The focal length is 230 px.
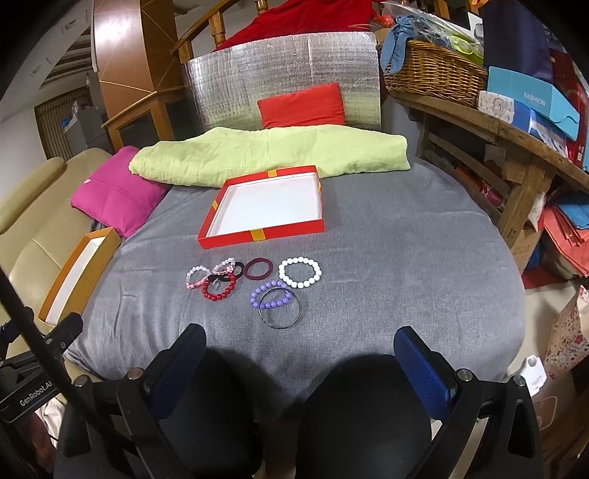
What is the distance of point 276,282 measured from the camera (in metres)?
0.353

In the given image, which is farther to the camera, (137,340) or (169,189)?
(169,189)

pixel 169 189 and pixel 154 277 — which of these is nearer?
pixel 154 277

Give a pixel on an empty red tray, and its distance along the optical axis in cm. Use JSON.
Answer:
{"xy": [262, 233], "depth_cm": 42.8}

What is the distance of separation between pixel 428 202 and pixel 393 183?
11.7 cm

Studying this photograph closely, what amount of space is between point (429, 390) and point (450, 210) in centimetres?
51.6

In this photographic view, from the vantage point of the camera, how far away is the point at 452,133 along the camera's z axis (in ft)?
2.537

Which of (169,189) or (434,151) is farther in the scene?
(434,151)

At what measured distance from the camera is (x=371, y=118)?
37.12 inches

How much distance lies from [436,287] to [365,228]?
0.178 m

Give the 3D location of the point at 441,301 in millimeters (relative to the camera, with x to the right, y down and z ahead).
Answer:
(222, 66, 296)

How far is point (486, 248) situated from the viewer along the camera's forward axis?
0.351 meters

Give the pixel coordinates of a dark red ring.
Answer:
(258, 268)

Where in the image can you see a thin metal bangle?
[281,308]

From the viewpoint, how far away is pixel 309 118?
35.47 inches

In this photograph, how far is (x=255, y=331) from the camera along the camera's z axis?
0.310 m

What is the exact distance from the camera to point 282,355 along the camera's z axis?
0.288 m

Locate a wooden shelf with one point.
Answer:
[497, 125]

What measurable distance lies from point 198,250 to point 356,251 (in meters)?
0.321

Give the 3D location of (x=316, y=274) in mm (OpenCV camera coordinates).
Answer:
(29, 24, 355)

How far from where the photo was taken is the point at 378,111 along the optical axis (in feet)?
2.964
